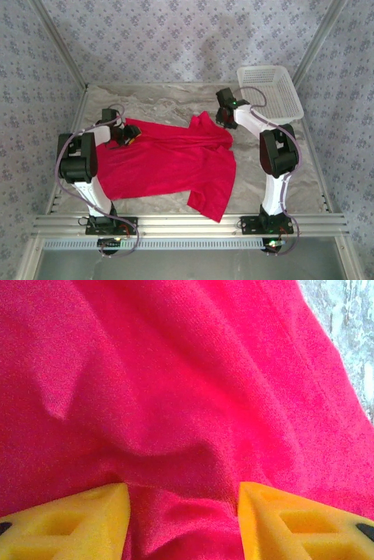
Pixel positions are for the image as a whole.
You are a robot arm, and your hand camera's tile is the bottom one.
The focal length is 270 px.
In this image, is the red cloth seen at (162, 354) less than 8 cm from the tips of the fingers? yes
